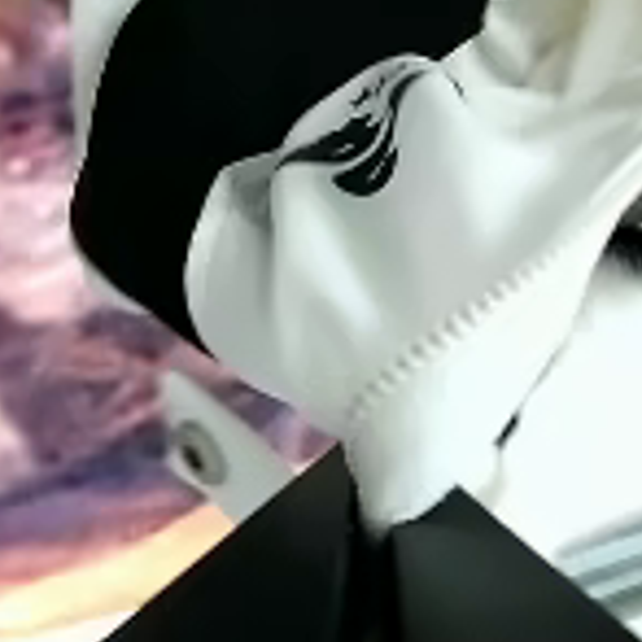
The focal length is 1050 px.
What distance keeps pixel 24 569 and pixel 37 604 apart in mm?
14

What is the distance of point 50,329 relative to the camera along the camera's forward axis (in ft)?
1.170

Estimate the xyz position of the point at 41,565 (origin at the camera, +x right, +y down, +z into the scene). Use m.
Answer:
(-0.098, 0.086, 0.373)

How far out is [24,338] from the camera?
13.92 inches

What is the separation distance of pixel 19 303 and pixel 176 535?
10.6 cm

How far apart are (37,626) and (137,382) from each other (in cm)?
9.5

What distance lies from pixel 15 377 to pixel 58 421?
0.072 feet

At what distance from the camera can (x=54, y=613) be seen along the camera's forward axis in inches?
14.90

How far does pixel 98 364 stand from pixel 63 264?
37 millimetres

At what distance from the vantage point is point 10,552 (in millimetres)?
367

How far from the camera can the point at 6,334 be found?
13.82 inches

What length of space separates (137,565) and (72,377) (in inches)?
3.03

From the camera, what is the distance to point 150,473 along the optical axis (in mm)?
383

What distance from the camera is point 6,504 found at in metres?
0.363

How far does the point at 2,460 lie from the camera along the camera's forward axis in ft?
1.180

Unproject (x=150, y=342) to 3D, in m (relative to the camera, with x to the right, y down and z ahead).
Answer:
(-0.060, 0.008, 0.370)

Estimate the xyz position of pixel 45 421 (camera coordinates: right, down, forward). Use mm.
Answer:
(-94, 35, 363)

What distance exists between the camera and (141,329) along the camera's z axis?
0.368m
